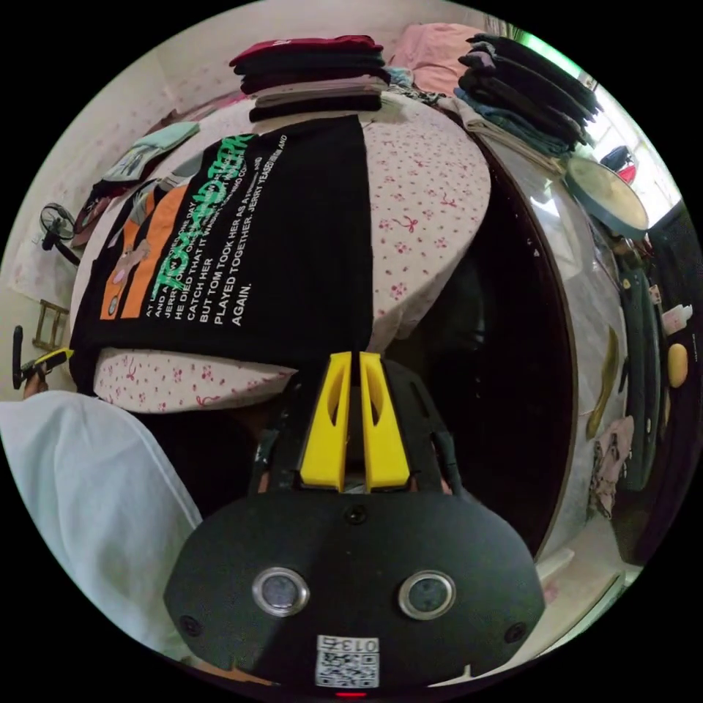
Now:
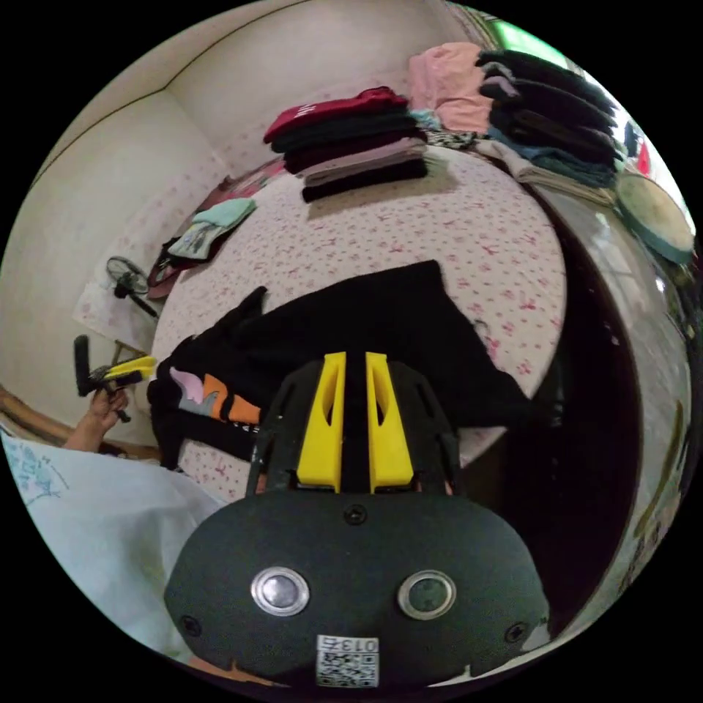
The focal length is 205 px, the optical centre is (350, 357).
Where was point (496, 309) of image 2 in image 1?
[420, 201]
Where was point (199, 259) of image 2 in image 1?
[131, 181]
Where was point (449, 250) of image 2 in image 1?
[383, 159]
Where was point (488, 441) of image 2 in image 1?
[411, 300]
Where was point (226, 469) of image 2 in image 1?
[138, 371]
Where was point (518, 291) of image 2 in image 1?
[444, 194]
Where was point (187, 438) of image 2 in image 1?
[103, 354]
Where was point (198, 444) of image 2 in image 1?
[112, 357]
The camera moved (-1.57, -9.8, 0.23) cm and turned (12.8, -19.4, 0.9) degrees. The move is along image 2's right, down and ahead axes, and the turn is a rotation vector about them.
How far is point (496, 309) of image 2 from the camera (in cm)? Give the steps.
In image 1: (420, 201)
Lens distortion: too large to triangulate
Depth: about 20.9 cm
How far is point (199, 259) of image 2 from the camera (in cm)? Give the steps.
In image 1: (131, 181)
Lens distortion: too large to triangulate
Depth: about 53.9 cm
